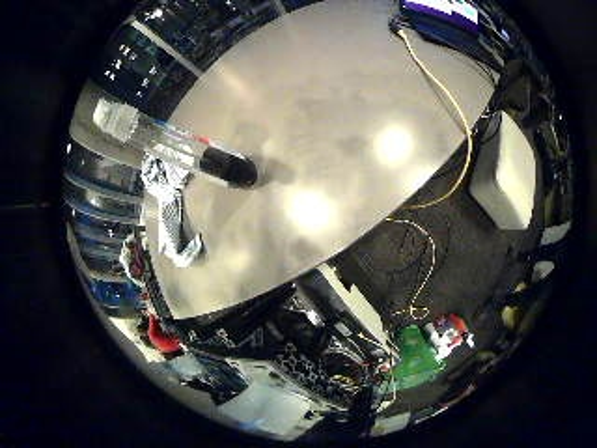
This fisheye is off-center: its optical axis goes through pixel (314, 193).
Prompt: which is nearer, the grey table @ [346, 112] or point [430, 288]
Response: grey table @ [346, 112]

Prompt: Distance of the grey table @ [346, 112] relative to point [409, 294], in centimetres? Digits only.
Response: 98.3

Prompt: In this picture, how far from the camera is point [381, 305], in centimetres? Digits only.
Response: 62.6

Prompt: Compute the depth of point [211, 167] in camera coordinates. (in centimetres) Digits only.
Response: 13.7

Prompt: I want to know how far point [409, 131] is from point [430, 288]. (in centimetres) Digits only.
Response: 97.6

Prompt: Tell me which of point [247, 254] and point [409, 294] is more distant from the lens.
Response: point [409, 294]

